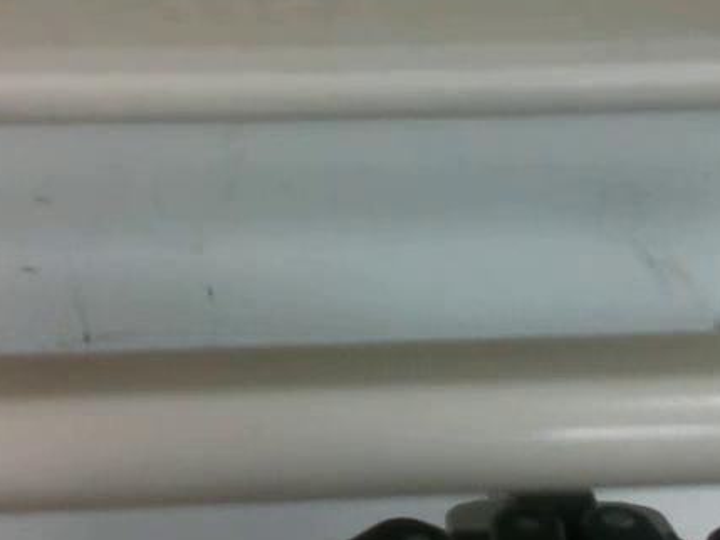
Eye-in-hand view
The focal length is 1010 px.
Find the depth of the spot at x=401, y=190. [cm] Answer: Roughly 27.9 cm.
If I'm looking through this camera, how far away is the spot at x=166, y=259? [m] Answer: Roughly 0.271 m.
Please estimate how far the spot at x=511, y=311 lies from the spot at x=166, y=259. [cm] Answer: Roughly 9.3 cm.
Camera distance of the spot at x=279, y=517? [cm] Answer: Roughly 24.3 cm.
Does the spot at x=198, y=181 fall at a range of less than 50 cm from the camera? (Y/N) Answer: Y.
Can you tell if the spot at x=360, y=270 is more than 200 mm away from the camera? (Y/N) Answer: Y.
